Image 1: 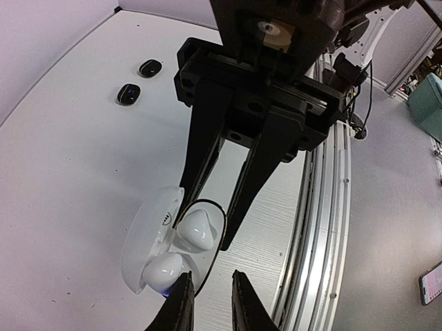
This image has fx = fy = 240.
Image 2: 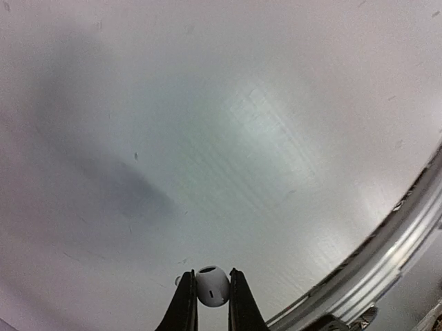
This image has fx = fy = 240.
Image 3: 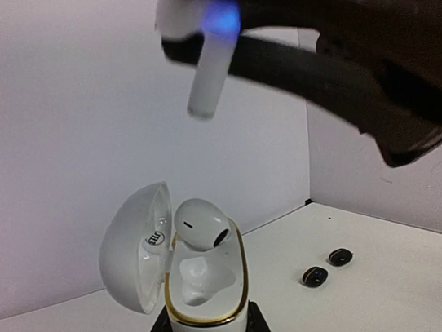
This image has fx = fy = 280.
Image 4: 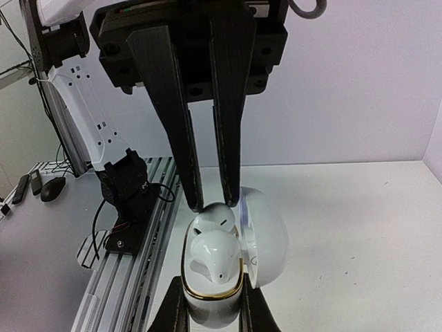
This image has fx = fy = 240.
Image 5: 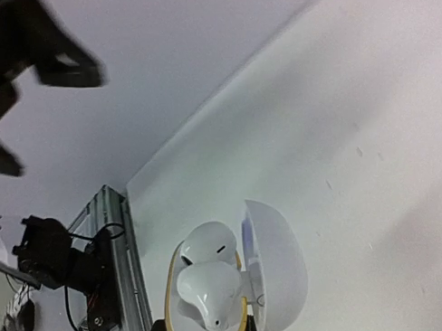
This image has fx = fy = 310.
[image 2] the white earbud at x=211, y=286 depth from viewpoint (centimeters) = 7.9
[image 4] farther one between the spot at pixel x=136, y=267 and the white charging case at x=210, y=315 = spot at pixel x=136, y=267
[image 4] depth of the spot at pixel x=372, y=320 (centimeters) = 25.4
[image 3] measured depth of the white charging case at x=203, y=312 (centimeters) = 6.3
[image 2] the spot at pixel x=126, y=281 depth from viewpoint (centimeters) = 16.2
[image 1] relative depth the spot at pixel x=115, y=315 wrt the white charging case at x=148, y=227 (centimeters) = 20.1
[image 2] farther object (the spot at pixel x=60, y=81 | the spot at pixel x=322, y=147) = spot at pixel x=322, y=147
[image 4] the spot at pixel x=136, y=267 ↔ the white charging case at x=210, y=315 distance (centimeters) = 36.4
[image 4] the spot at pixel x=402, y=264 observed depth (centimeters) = 31.4
